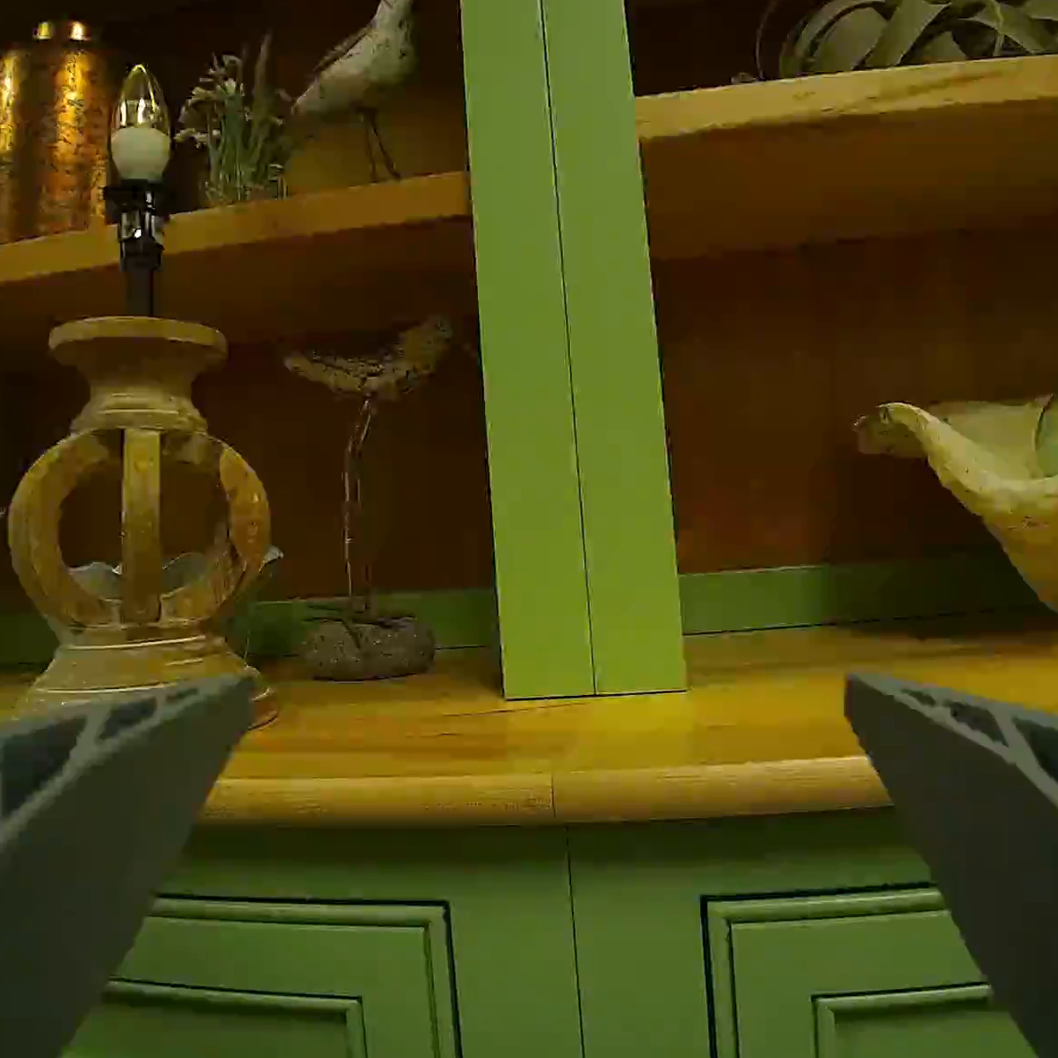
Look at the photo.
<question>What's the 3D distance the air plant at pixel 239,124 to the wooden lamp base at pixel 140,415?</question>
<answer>32.8 centimeters.</answer>
